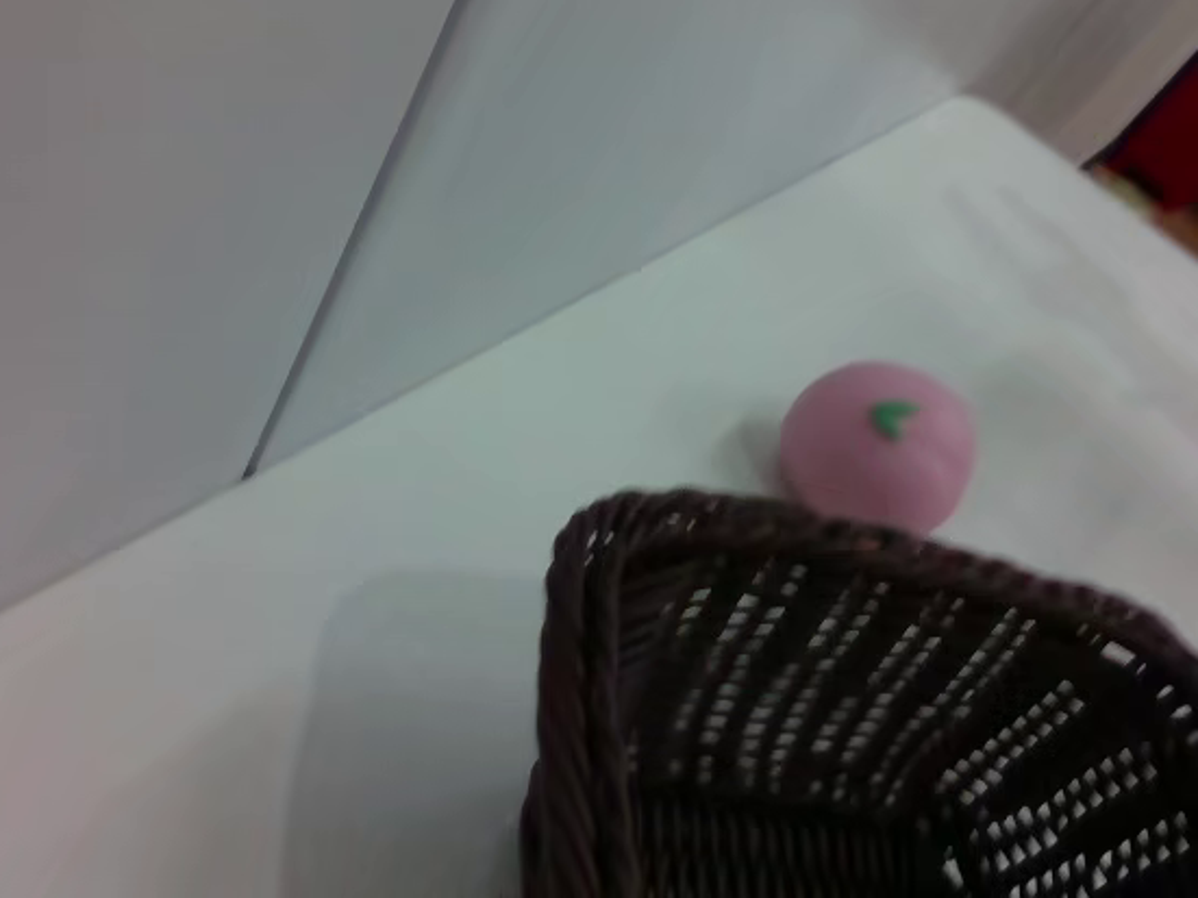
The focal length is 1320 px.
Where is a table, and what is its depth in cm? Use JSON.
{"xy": [348, 572], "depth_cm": 38.2}
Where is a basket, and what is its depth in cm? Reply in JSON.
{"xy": [849, 725], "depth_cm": 36.7}
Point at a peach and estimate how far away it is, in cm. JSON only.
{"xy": [875, 442], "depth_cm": 45.2}
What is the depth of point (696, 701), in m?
0.35
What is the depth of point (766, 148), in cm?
56.0
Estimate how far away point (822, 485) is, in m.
0.46
